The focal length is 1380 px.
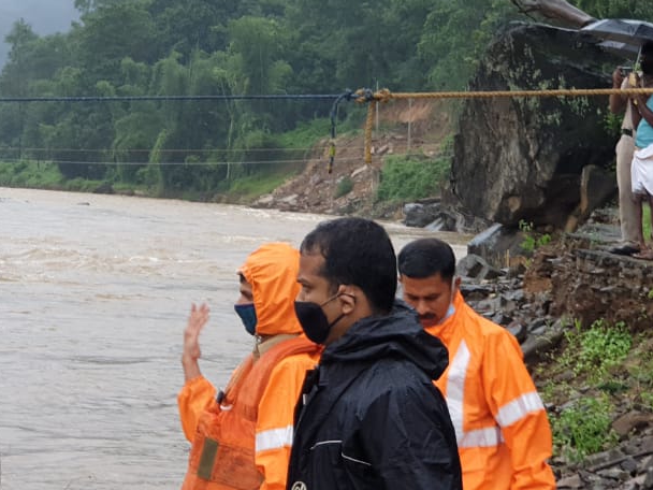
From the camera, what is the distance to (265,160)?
2934 inches

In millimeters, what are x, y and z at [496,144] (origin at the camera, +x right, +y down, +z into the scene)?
(2345, -1386, 19162)

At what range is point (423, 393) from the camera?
2900 mm

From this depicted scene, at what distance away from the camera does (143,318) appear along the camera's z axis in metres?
19.7

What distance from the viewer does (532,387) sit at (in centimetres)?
455

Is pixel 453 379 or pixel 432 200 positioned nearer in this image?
pixel 453 379

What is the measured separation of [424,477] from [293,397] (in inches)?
26.3

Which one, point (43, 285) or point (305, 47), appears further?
point (305, 47)

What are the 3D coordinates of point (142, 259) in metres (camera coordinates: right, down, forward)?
(-3.88, 0.31, 29.04)

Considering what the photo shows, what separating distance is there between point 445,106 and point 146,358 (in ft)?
171

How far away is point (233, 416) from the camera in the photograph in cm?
383

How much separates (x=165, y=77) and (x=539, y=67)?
6269 cm

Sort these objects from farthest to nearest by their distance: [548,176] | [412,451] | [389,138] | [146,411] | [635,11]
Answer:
1. [389,138]
2. [635,11]
3. [548,176]
4. [146,411]
5. [412,451]

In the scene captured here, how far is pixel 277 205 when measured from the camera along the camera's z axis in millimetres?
66308

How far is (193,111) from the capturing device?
77512mm

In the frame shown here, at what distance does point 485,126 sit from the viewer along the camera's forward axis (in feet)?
64.9

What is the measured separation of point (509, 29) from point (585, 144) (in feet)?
6.46

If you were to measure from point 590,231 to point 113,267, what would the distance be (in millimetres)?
14257

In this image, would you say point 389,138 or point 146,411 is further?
point 389,138

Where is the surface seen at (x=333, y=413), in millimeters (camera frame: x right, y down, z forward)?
(14, 351, 2903)

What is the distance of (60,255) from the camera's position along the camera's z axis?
28.9m

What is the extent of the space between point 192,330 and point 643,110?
7265mm

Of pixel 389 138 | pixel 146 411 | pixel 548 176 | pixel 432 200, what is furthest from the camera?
pixel 389 138
